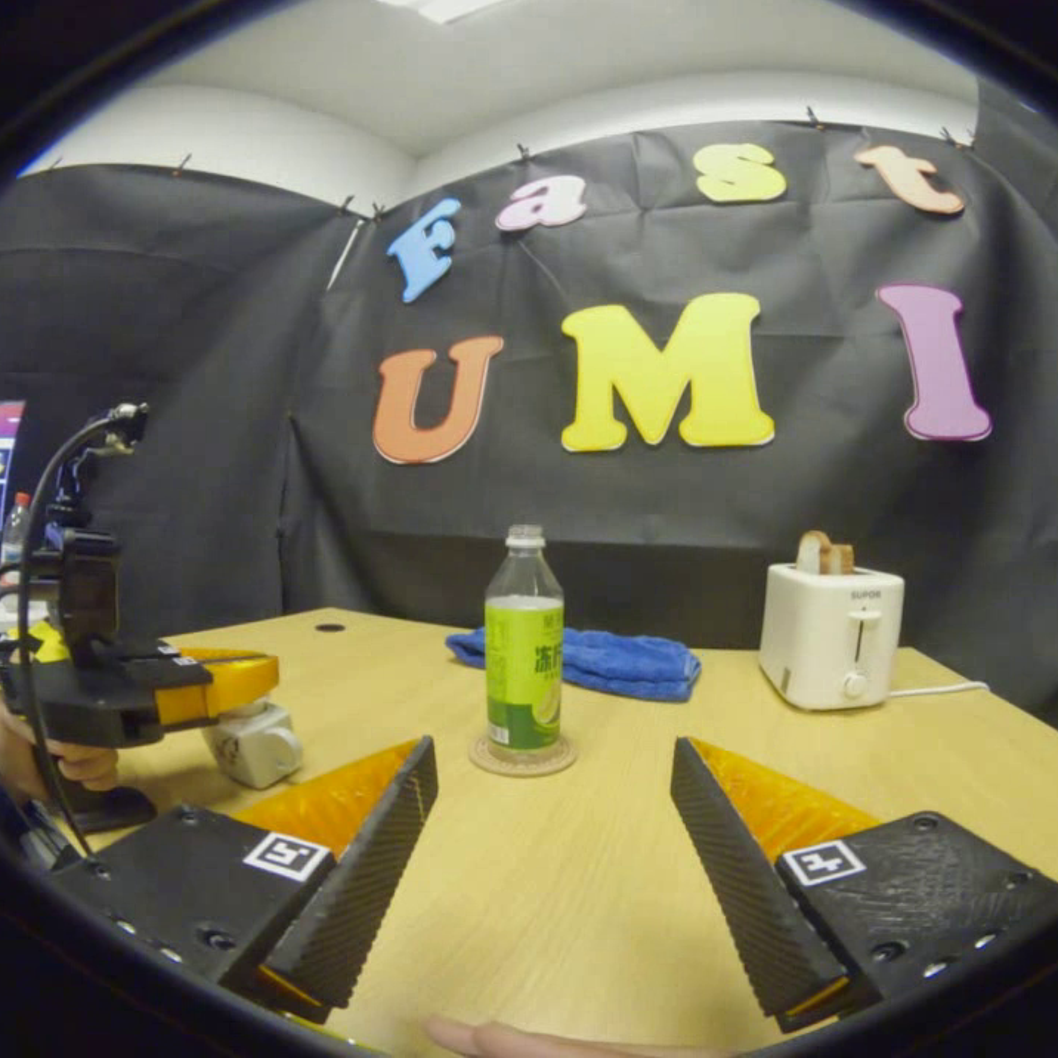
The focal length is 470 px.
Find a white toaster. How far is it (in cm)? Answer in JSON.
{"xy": [832, 612], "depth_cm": 41.2}
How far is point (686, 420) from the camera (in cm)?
70.9
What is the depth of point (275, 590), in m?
1.058
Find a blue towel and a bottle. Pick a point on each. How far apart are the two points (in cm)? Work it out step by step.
Blue towel: pixel (642, 668), depth ≈ 53.6 cm
Bottle: pixel (523, 609), depth ≈ 33.6 cm
Offset in the image plane ≈ 16.7 cm
Depth offset = 53.6 - 33.6 = 20.0 cm
Straight-line distance = √(offset in the image plane² + depth offset²) = √(16.7² + 20.0²) = 26.1 cm
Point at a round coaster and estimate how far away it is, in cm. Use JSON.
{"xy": [523, 764], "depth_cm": 34.0}
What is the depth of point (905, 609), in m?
0.573
